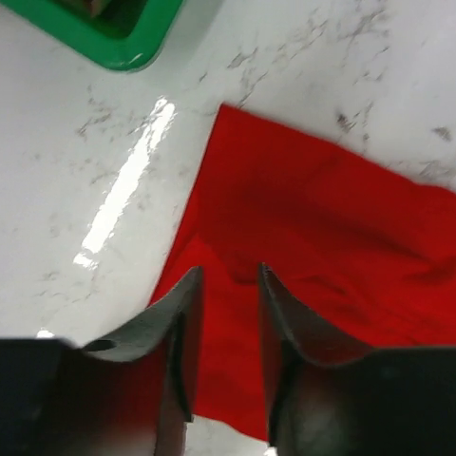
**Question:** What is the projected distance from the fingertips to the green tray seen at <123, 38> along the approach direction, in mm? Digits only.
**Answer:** 73

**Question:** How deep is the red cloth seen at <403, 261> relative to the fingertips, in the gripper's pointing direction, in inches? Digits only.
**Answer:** 2.3

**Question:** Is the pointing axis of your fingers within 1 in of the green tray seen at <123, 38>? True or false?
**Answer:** false

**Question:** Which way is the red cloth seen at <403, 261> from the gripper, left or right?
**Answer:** right

